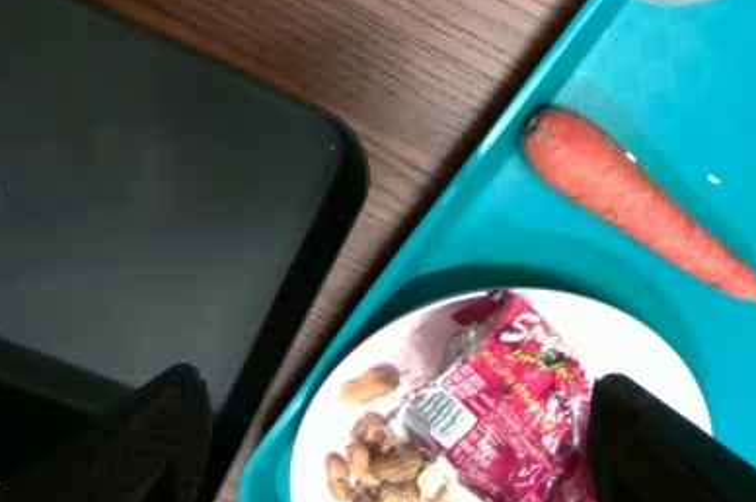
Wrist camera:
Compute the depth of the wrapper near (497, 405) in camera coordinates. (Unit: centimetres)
26.6 centimetres

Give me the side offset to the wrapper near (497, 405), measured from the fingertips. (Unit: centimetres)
Right 4.1 centimetres

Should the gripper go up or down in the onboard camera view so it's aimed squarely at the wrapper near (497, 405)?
Down

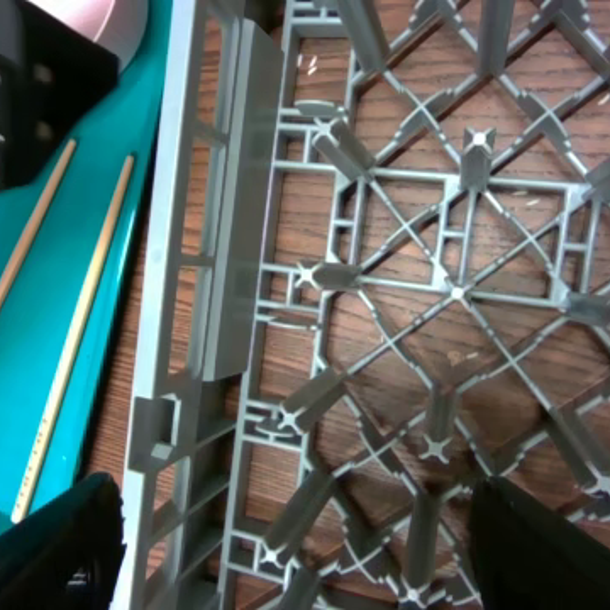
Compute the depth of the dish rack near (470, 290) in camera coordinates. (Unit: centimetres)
25.5 centimetres

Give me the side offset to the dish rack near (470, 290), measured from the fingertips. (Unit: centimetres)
Right 8.0 centimetres

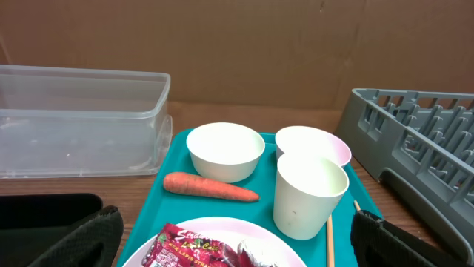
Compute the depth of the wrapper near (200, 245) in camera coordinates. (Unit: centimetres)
24.1 centimetres

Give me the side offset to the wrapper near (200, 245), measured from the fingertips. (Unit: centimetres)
Left 3.7 centimetres

